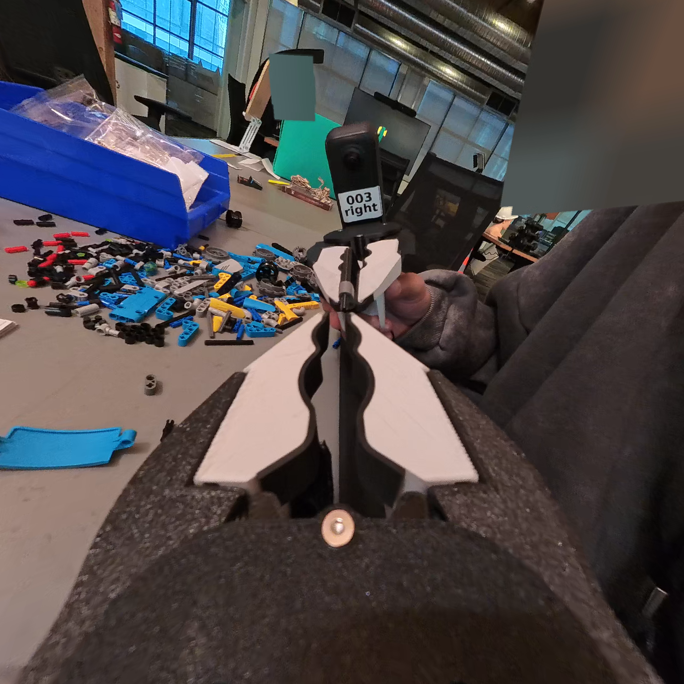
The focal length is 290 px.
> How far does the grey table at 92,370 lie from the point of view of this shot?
Roughly 8.5 inches.
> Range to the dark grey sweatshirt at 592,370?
Roughly 7.8 inches.
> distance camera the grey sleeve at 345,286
Roughly 6.2 inches.
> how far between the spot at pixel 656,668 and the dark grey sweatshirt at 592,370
Roughly 5.9 inches.
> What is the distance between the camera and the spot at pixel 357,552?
Roughly 1.9 inches.
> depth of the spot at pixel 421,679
Roughly 1.4 inches.
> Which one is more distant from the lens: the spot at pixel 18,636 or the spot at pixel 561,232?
The spot at pixel 561,232.
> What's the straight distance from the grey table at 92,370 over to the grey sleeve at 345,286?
Roughly 8.1 inches.
